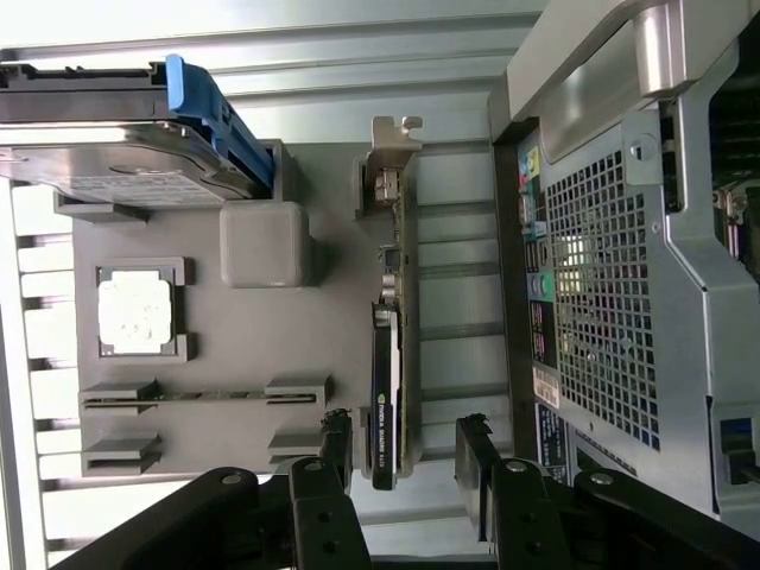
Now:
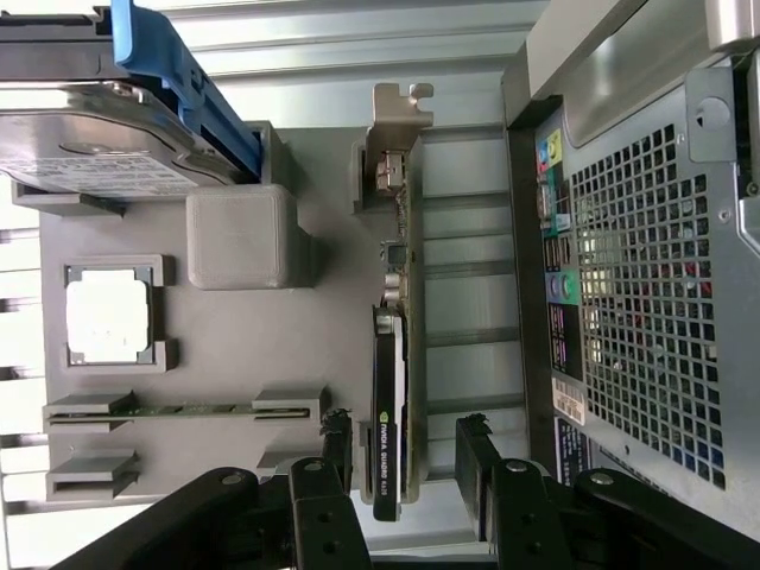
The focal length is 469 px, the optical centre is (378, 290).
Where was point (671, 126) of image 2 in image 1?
[619, 152]
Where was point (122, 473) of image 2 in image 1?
[146, 453]
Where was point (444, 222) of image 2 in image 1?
[436, 227]
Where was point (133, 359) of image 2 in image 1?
[157, 350]
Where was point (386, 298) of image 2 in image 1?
[383, 296]
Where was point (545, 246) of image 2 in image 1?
[526, 249]
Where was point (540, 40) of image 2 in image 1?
[519, 70]
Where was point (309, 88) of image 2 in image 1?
[313, 106]
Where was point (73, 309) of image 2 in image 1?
[104, 306]
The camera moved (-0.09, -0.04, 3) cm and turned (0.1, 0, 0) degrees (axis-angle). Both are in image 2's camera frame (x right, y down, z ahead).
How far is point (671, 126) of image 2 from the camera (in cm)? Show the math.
In image 1: (619, 152)
Lens distortion: small
Corrected for the turn = (619, 152) rotated by (-0.1, 0, 0) degrees = (619, 153)
Shift in x = 619 - 671 = -52 px
Pixels from centre = 619 - 378 = 241 px
Depth = (focal length * move right - pixels from centre * move ahead) / shift = (469 * (-0.09) - 241 * 3) / (-52) = (-42.21 - 723) / (-52) = -765.21 / (-52) = 14.7 cm
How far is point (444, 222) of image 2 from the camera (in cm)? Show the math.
In image 1: (436, 227)
Lens distortion: small
Corrected for the turn = (436, 227) rotated by (-0.1, 0, 0) degrees = (436, 228)
Shift in x = 436 - 444 = -8 px, too small to triangulate
Depth by eye ≈ 27.5 cm
